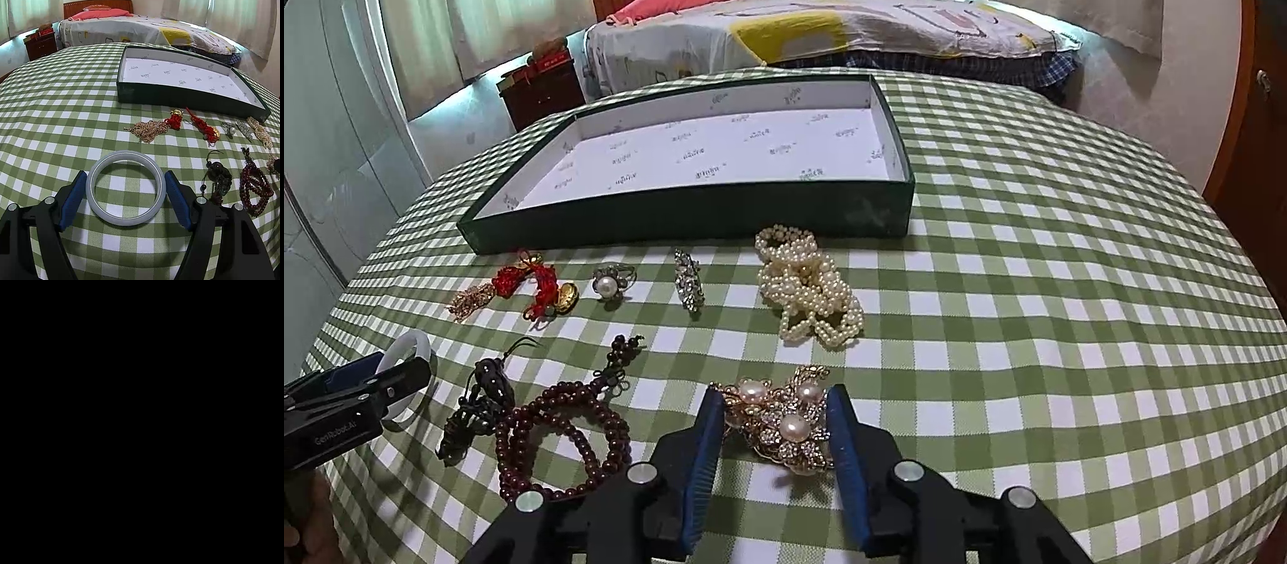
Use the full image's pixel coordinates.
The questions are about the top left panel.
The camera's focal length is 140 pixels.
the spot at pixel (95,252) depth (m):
0.083
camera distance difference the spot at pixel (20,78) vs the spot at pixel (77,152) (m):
0.112
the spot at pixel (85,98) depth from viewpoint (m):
0.200
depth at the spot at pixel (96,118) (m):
0.176
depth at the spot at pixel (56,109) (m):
0.181
